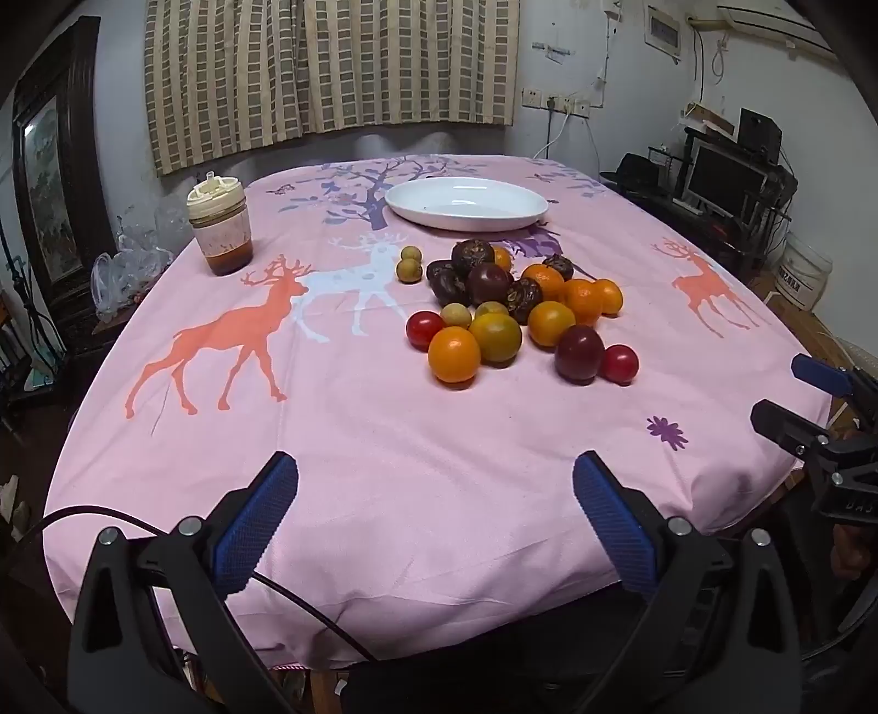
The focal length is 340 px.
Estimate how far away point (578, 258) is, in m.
0.397
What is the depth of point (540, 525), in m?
0.152
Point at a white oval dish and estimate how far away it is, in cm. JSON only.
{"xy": [465, 204], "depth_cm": 52.9}
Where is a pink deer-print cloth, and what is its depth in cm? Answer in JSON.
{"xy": [434, 524], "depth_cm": 15.6}
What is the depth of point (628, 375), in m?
0.231
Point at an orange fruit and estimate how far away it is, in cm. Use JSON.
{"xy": [452, 355], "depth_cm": 22.7}
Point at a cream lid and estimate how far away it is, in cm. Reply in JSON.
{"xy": [212, 196], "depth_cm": 30.7}
